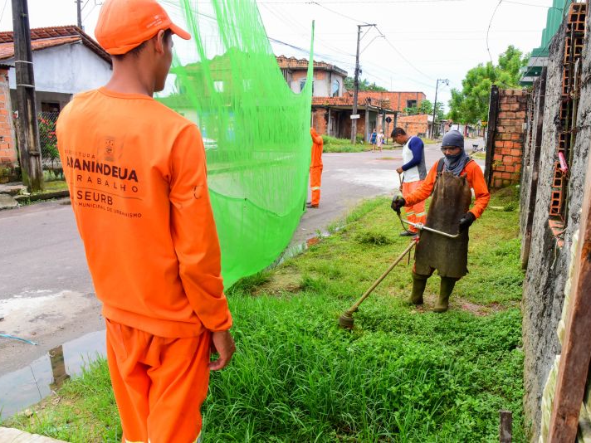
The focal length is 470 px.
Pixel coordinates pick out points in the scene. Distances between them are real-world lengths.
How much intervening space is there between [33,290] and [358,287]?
10.1 feet

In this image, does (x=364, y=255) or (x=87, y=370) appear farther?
(x=364, y=255)

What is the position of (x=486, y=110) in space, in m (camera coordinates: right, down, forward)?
(11.57, -6.70, 27.94)

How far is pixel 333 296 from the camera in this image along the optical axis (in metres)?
4.23

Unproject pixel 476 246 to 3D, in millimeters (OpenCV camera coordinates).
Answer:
(2348, 328, 5986)

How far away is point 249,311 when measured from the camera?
3494 millimetres

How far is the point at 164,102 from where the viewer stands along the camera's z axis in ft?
9.01

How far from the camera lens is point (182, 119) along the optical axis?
4.93 feet

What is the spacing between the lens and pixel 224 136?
313cm

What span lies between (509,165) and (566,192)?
7170 millimetres

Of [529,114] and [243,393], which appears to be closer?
[243,393]

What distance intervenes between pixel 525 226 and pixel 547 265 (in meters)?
2.81

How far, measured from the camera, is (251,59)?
3.58 m

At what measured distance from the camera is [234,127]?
3249 mm

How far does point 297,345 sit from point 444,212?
1.83 metres

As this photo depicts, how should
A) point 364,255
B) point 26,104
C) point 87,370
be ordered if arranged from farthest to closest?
point 26,104, point 364,255, point 87,370

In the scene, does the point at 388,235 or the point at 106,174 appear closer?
the point at 106,174

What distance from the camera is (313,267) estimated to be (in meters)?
5.12

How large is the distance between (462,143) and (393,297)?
153cm

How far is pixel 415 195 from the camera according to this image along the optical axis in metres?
4.13

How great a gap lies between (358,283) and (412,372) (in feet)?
6.16

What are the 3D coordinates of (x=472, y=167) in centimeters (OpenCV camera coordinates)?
(150, -45, 392)

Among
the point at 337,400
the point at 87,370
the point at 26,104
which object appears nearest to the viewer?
the point at 337,400
